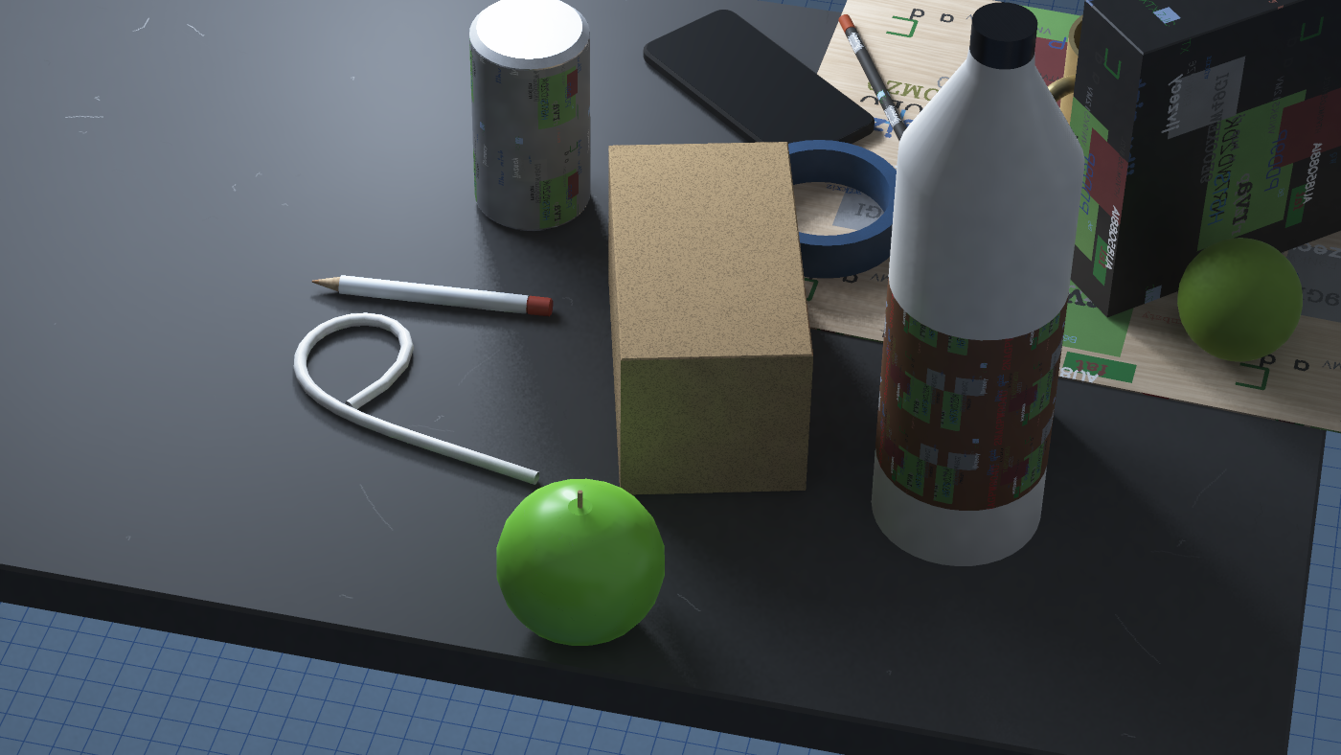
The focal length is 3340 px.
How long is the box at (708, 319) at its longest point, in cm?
19

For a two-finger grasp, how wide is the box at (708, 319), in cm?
10

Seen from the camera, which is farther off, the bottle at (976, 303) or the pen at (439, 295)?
pen

